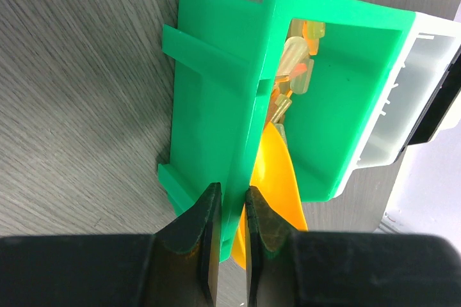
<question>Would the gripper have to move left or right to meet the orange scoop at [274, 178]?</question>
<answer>right</answer>
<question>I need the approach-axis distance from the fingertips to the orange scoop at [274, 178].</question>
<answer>around 30 mm</answer>
